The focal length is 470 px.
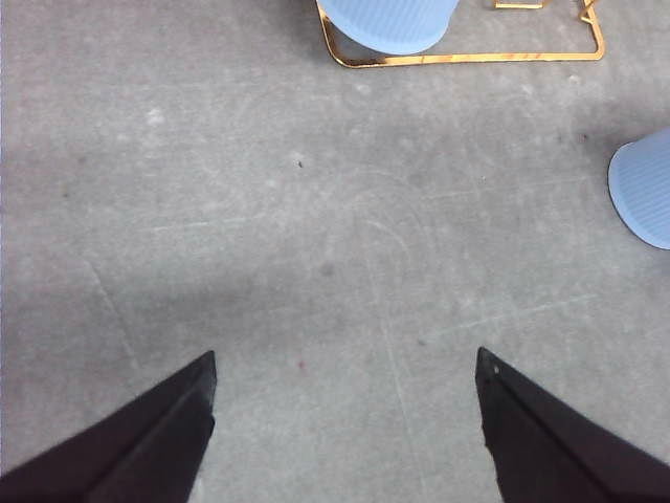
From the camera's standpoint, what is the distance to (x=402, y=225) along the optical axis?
0.940ft

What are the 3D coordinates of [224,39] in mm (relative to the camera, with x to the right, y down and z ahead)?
(-74, -125, 283)

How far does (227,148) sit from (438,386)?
0.177m

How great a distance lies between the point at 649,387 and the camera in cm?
30.9

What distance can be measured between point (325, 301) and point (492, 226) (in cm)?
12.3

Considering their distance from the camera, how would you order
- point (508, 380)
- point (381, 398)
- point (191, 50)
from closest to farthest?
point (508, 380) → point (381, 398) → point (191, 50)

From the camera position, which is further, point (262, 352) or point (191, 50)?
point (191, 50)

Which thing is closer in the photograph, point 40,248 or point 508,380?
point 508,380

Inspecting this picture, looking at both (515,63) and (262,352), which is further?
(515,63)

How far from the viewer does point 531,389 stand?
10.4 cm

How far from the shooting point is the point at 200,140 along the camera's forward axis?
0.262 meters

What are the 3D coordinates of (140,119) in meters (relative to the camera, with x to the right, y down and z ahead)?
(-0.111, -0.070, 0.255)

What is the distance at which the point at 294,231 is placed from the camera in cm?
26.4

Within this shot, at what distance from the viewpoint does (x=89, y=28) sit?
0.260 meters

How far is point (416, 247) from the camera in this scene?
28.5 cm

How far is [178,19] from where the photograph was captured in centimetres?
27.8

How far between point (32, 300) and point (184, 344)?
0.069m

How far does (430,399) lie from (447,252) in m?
0.088

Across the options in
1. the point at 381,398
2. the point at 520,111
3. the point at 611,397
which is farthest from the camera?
the point at 520,111

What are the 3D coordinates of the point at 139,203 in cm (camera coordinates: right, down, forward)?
(-10.6, -2.4, 24.3)

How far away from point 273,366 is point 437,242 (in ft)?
0.401

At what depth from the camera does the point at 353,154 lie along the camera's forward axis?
0.289 m

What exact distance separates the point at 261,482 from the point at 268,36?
0.821ft
